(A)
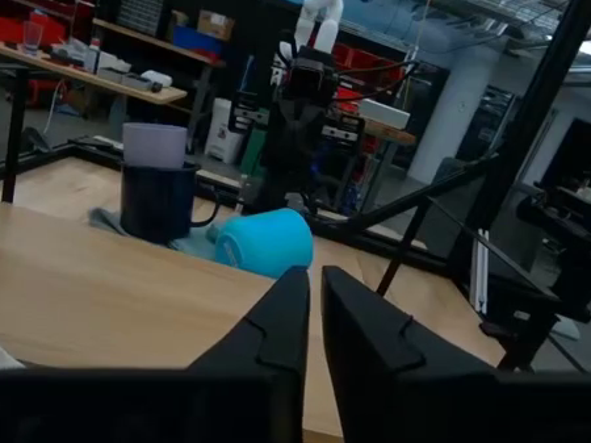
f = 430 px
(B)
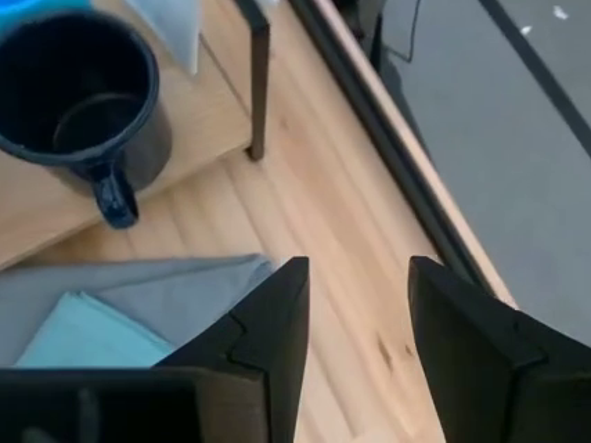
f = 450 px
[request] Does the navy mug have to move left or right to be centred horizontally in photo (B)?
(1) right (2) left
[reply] 1
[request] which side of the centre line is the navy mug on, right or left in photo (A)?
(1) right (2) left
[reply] 2
